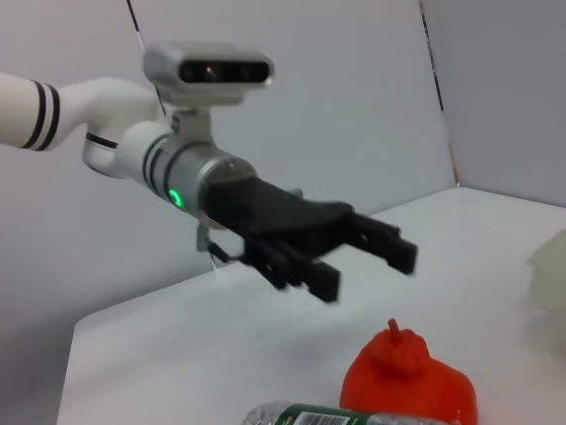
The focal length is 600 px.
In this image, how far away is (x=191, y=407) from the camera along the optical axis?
509 millimetres

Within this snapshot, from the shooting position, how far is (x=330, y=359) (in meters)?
0.521

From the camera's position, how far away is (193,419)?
49.0 centimetres

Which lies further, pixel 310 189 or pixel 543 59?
pixel 310 189

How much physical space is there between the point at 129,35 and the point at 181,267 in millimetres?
329

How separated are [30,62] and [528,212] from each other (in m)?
0.654

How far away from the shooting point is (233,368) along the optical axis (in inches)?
21.93

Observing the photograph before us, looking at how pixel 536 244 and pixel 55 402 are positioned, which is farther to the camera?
pixel 55 402

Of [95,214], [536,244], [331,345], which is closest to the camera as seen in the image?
[331,345]

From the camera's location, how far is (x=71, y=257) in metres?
0.837

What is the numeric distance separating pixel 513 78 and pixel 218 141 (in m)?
0.398

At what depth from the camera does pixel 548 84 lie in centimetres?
67.7

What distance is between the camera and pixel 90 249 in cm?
84.1

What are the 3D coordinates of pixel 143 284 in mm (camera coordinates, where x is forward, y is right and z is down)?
(870, -201, 104)

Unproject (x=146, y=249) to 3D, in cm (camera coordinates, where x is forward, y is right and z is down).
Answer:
(86.1, -19.5, 5.4)

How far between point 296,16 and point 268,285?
377 mm

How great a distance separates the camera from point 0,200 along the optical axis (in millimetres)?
799

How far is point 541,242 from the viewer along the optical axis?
25.27 inches

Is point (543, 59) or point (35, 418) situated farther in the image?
point (35, 418)

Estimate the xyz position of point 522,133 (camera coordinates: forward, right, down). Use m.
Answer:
(0.752, 0.302, -0.100)

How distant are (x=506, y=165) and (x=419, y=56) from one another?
8.32 inches

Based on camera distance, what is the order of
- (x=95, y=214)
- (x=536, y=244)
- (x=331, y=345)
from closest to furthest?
1. (x=331, y=345)
2. (x=536, y=244)
3. (x=95, y=214)

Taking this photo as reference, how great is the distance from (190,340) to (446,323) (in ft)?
0.900
